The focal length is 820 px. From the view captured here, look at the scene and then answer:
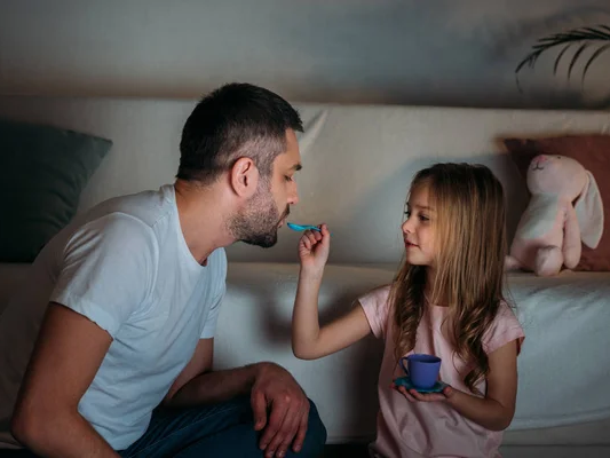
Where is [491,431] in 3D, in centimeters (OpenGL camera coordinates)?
(36, -38, -156)

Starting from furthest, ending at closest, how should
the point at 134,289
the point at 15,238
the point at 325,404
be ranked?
the point at 15,238 → the point at 325,404 → the point at 134,289

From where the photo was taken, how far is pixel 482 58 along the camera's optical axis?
282 cm

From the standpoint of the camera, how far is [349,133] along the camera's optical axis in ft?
7.97

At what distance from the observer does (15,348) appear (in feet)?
4.11

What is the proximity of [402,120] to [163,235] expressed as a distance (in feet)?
4.41

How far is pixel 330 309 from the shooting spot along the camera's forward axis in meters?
1.77

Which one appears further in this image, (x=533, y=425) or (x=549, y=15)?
(x=549, y=15)

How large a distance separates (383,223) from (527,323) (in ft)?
2.45

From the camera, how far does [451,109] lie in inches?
97.2

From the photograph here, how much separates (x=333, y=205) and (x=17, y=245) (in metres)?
0.88

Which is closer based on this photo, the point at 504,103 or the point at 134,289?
the point at 134,289

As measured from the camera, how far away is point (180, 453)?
1342mm

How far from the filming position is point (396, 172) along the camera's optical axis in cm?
243

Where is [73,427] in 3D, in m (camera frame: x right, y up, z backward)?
(-0.30, -0.26, -1.07)

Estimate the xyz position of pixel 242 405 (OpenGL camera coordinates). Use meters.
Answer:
(-0.11, -0.31, -1.43)

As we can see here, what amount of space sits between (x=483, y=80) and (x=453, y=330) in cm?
149

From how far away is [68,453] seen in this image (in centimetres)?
107

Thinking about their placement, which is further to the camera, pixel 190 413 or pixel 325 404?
pixel 325 404

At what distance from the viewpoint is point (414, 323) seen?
1588mm

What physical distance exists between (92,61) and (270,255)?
93 centimetres

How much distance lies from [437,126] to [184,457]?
4.70ft

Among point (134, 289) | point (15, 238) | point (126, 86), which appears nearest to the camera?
point (134, 289)
